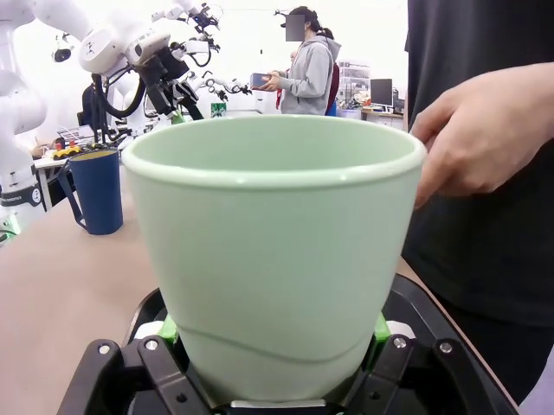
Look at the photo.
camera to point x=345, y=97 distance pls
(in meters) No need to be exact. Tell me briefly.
About 4.14 m from the camera.
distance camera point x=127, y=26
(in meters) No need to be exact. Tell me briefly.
0.50 m.
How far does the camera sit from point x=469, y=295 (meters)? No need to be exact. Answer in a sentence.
The camera is 0.28 m from point x=469, y=295.
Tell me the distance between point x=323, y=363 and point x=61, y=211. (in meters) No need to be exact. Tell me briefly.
approx 0.62 m
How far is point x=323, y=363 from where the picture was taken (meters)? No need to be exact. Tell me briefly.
0.08 m.
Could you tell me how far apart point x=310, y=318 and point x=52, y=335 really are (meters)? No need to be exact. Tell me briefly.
Somewhere around 0.29 m.
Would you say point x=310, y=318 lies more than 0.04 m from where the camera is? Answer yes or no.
Yes.
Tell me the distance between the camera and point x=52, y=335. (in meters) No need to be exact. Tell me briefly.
Roughly 0.23 m from the viewpoint.
